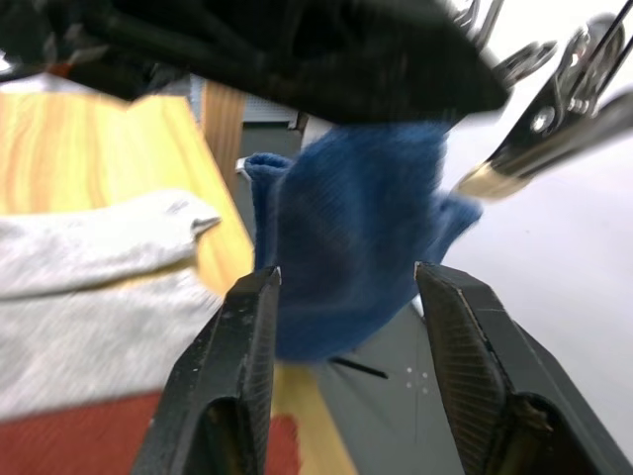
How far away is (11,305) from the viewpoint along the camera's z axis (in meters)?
0.23

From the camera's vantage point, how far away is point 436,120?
86 millimetres

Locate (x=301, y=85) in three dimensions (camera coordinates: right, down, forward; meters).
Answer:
(-0.003, -0.029, 0.076)

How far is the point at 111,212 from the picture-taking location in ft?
1.05

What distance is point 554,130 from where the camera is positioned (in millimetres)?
101

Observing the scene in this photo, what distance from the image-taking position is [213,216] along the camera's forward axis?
33.5cm

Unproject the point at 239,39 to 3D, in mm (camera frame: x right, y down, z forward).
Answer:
(-14, -36, 72)

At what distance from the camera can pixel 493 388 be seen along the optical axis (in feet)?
0.20

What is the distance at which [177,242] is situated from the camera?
0.30m

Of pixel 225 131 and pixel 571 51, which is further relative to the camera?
pixel 225 131

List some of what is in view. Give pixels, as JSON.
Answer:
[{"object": "blue sock", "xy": [347, 237]}]

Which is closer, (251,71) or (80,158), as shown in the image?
(251,71)

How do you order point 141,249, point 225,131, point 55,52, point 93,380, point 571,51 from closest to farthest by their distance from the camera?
1. point 55,52
2. point 571,51
3. point 93,380
4. point 141,249
5. point 225,131

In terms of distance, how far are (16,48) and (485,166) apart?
4.40 inches

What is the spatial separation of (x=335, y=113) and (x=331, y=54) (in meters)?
0.01

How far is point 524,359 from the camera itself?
0.06 metres

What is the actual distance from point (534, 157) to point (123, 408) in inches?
8.84

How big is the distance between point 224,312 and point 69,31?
0.06 m
